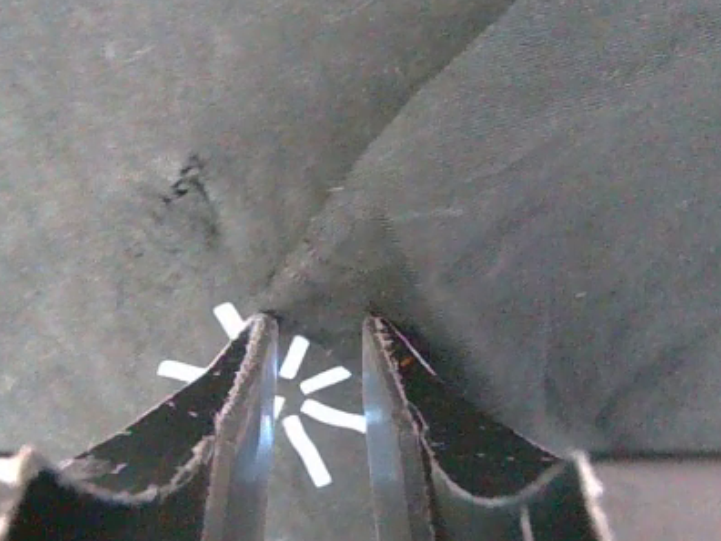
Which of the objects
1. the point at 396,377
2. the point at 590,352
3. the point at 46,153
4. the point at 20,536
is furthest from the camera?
the point at 590,352

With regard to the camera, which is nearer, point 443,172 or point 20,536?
point 20,536

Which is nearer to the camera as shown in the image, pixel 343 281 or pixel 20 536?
pixel 20 536

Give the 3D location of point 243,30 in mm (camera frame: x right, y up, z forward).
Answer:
(-20, 42, 121)

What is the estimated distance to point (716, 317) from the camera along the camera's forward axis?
15.4 cm

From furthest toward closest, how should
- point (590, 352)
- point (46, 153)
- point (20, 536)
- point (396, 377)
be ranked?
point (590, 352), point (46, 153), point (396, 377), point (20, 536)

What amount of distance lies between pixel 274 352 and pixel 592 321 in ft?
0.22

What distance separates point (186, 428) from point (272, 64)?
2.63 inches

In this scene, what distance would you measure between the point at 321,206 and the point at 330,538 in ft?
0.29

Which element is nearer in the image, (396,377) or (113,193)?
(396,377)

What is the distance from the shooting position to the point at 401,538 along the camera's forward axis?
91mm

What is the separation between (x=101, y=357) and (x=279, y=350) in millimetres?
38

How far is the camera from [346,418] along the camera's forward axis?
0.16m

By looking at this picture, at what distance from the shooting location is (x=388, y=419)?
0.10 meters

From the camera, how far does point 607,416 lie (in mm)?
164

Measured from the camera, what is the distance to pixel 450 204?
0.13 meters

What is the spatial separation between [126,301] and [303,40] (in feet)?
0.21

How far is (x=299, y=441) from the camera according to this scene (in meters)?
0.17

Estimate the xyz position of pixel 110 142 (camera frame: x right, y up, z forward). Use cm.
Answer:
(-4.6, 2.4, 12.9)

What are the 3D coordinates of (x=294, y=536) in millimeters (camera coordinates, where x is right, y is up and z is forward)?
(-17, -66, 178)

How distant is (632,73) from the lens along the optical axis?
0.13 m

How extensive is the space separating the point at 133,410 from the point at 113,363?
0.043 feet

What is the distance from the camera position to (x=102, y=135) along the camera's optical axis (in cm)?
12.8
